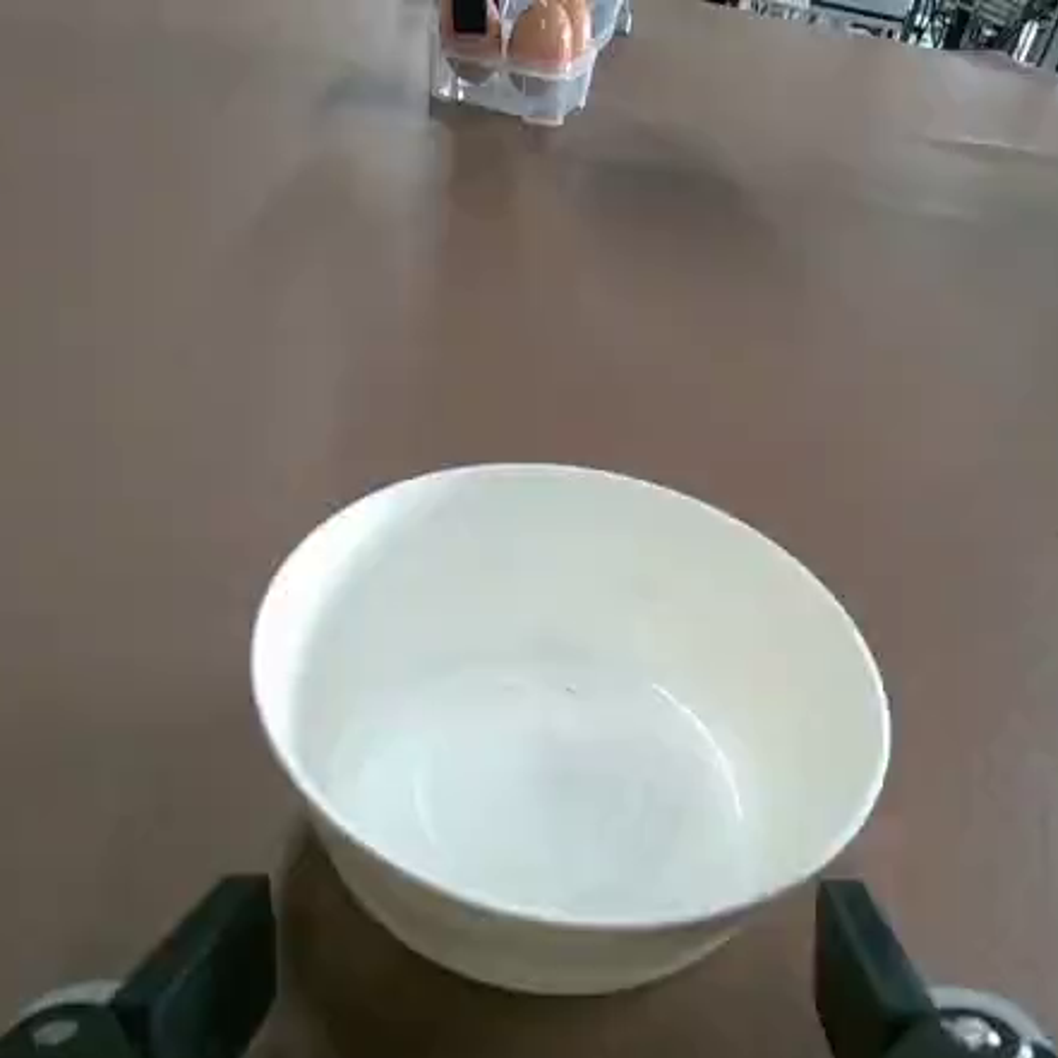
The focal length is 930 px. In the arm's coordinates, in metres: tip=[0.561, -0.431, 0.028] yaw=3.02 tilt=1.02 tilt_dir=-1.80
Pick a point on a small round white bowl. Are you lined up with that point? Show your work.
Small round white bowl: pixel (572, 720)
Where the gripper would land if lowered vertically: (530, 980)
Error right in the picture ≈ 0.004 m
Error up in the picture ≈ 0.055 m
Picture right, in the arm's axes = (cos(yaw), sin(yaw)) = (cos(3.02), sin(3.02)) = (-0.993, 0.121)
Picture up, in the arm's axes = (-sin(yaw), cos(yaw)) = (-0.121, -0.993)
Move = error right × picture right + error up × picture up = 0.004 × (-0.993, 0.121) + 0.055 × (-0.121, -0.993) = (-0.011, -0.054) m
Target = tip + move = (0.561, -0.431) + (-0.011, -0.054) = (0.550, -0.485) m
Distance to move = √((-0.011)² + (-0.054)²) = 0.055 m
Lined up (within 0.02 m)? 0.055 ≥ 0.02, so no
